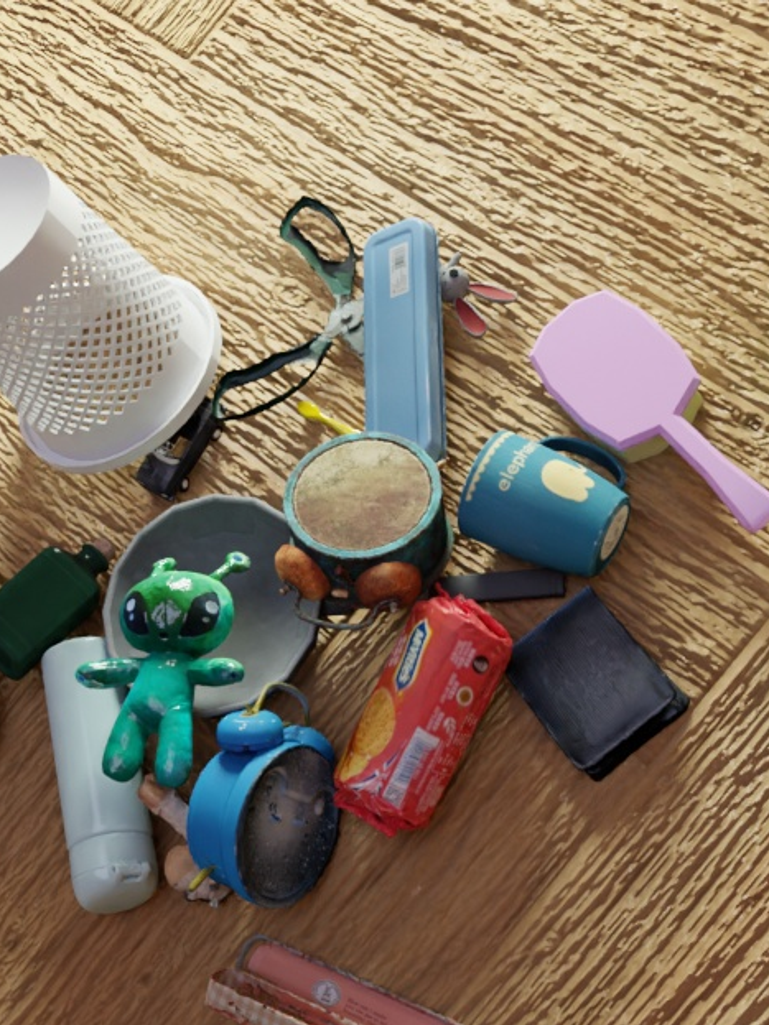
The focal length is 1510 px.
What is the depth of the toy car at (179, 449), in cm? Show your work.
Edge pixels: (138, 483), (215, 408)
Physical size across the view: about 8.9 cm
Size in the image = sqrt((215 - 138)^2 + (483 - 408)^2) = 107 px
Depth = focal length * physical size / size in the image = 1510 * 8.9 / 107 = 125.6 cm
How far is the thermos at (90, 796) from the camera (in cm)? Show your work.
Edge pixels: (77, 638), (121, 912)
Physical size across the view: about 21.4 cm
Size in the image = sqrt((121 - 77)^2 + (912 - 638)^2) = 278 px
Depth = focal length * physical size / size in the image = 1510 * 21.4 / 278 = 116.2 cm
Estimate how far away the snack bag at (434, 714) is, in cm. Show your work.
Edge pixels: (478, 602), (368, 822)
Physical size across the view: about 17.3 cm
Size in the image = sqrt((478 - 368)^2 + (822 - 602)^2) = 246 px
Depth = focal length * physical size / size in the image = 1510 * 17.3 / 246 = 106.2 cm
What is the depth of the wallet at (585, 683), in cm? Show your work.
Edge pixels: (541, 622), (641, 745)
Physical size across the view: about 11.1 cm
Size in the image = sqrt((641 - 541)^2 + (745 - 622)^2) = 159 px
Depth = focal length * physical size / size in the image = 1510 * 11.1 / 159 = 105.4 cm
